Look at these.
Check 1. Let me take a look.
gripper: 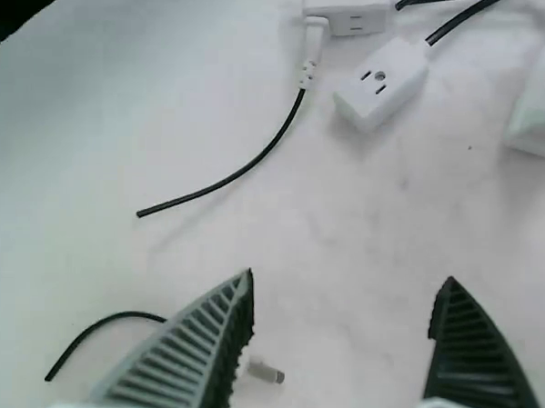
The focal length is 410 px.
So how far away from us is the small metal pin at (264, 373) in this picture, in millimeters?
218 mm
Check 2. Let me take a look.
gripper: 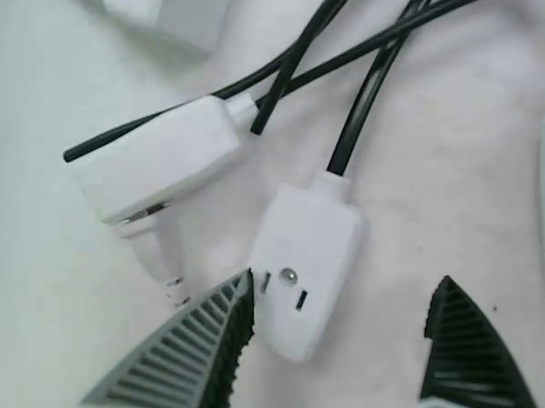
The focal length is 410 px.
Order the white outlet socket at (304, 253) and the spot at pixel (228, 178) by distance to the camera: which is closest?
The white outlet socket at (304, 253)
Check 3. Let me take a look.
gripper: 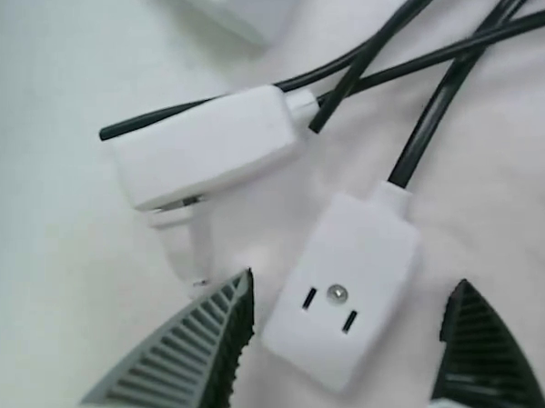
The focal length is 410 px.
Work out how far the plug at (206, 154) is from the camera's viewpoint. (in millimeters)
108 mm
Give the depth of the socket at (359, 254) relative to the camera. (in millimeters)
105 mm
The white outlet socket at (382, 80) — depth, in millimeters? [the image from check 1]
222 mm
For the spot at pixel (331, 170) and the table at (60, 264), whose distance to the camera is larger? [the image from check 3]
The table at (60, 264)
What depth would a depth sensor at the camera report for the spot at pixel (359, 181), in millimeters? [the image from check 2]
131 mm
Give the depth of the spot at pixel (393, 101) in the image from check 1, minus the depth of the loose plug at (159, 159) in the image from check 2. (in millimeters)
102 mm
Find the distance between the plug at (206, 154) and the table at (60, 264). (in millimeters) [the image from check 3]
90 mm
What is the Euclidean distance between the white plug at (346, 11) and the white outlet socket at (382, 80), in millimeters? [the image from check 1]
45 mm
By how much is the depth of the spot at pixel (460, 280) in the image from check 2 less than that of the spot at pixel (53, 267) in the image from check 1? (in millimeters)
164 mm
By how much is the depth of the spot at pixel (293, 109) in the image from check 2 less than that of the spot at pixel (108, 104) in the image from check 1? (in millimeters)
172 mm
